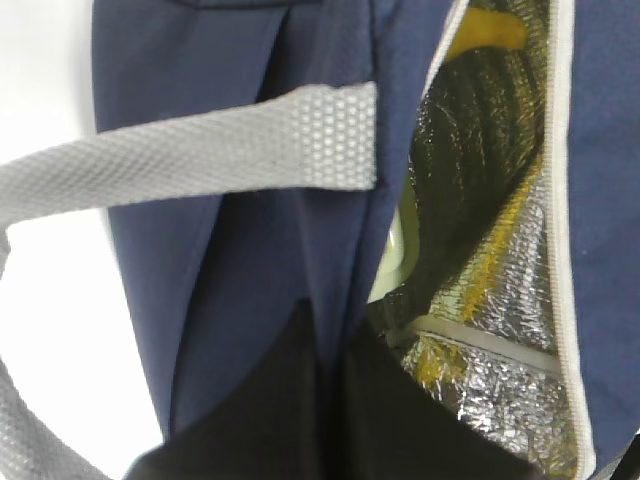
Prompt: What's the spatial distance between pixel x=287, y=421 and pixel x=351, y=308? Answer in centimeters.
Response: Around 3.9 centimeters.

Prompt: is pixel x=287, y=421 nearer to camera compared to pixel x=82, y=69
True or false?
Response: True.

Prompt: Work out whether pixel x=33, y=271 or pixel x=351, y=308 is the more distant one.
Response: Pixel x=33, y=271.

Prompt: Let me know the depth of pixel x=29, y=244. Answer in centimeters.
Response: Around 25.1 centimeters.

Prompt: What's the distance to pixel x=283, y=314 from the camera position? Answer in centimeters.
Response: Around 14.0 centimeters.

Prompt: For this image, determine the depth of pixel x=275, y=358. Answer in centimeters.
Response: Around 8.8 centimeters.

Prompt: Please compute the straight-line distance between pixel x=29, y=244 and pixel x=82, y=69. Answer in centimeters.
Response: Around 9.2 centimeters.

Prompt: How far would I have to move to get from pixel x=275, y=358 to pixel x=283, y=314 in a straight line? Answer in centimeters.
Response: Around 5.2 centimeters.

